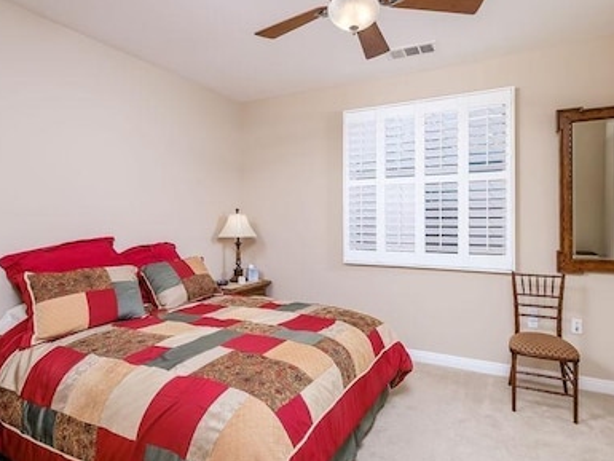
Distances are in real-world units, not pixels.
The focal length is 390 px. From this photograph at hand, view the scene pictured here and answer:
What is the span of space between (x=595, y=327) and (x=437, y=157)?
1774mm

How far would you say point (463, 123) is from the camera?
10.4 ft

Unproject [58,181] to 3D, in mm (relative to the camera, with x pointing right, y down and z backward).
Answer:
(-1691, -342, -2787)

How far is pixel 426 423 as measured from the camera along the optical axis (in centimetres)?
243

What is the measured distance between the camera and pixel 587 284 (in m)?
2.78

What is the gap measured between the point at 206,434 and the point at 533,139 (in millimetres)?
2992

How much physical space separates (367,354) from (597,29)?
274cm

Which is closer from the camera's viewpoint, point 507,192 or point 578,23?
point 578,23

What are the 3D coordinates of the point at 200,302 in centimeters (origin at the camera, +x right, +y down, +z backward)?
(-79, 54, -299)

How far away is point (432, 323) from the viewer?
3379 mm

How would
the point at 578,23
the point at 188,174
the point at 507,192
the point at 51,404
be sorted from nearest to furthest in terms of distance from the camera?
the point at 51,404, the point at 578,23, the point at 507,192, the point at 188,174

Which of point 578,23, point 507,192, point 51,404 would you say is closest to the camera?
point 51,404

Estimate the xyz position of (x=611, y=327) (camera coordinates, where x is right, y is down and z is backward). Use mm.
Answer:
(2236, 712, -2699)

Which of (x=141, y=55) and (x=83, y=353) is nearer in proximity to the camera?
(x=83, y=353)

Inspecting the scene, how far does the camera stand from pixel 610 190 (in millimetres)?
2674

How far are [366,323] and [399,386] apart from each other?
859 millimetres

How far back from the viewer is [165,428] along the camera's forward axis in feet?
4.83

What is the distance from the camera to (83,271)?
8.18 feet

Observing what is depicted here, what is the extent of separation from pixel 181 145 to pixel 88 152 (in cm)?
86

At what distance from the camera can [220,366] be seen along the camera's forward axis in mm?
1734

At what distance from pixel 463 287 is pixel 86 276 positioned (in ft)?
9.15

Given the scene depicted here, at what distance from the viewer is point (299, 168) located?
159 inches

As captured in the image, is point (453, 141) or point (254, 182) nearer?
point (453, 141)
